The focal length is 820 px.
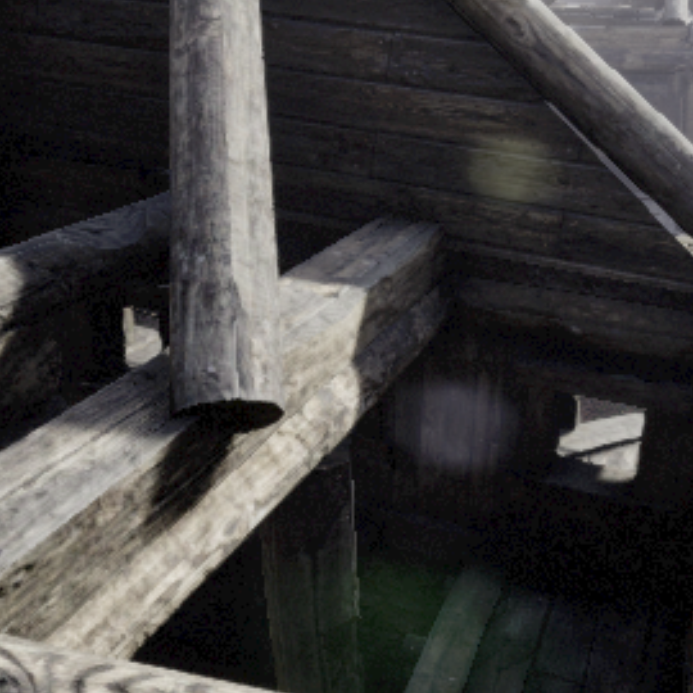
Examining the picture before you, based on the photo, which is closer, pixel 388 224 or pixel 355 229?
pixel 388 224

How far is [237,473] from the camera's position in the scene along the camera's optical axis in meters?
3.76

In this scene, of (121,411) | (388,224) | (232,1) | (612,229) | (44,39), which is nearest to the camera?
(121,411)

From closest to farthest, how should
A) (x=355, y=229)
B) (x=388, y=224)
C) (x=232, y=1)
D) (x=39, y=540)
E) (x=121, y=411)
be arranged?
(x=39, y=540), (x=121, y=411), (x=232, y=1), (x=388, y=224), (x=355, y=229)

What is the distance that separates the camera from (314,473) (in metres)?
4.61

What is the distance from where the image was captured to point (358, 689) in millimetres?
5763

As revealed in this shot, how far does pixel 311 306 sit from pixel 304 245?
2.28 m

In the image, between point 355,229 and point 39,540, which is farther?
point 355,229

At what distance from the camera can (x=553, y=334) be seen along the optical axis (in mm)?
5966

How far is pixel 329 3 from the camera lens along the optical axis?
18.8 ft

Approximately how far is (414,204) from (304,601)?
9.18 ft

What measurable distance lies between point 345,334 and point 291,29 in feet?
8.68

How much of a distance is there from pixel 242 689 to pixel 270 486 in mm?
1752

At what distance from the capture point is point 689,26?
13803mm

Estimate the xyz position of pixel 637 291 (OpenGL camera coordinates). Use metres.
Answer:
(2.09, 0.40, -5.61)

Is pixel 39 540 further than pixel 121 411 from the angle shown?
No

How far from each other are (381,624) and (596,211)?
4.90 m

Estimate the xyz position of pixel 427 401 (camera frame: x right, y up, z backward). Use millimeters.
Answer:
(711, -441, -6902)

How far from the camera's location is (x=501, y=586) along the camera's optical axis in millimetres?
7095

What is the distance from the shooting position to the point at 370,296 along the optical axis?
4.82 m

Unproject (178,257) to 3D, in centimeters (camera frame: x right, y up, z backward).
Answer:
(-67, 38, -357)

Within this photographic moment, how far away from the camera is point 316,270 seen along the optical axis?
194 inches

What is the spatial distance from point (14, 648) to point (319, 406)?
220cm
